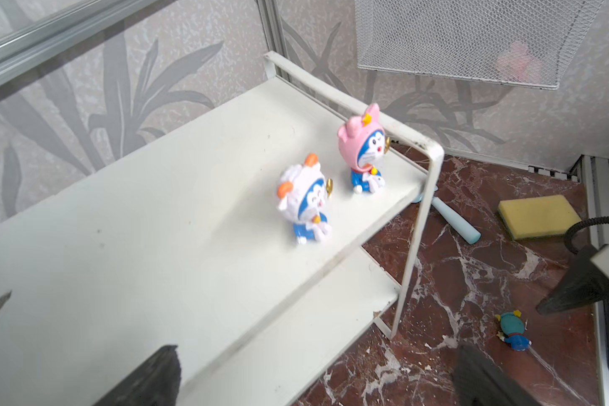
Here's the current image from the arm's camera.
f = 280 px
Which vertical rule-of-thirds line is the yellow sponge farther from: left or right? Format: JSON
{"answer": "left"}
If the photo is trimmed a little at a time from the top, which of the teal-hatted figurine or the yellow sponge gets cut off first? Format: JSON
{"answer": "the yellow sponge"}
With y measured upward from the image's bottom edge, which of the teal-hatted figurine or the yellow sponge comes first when sorting by y ascending? Format: JSON
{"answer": "the teal-hatted figurine"}
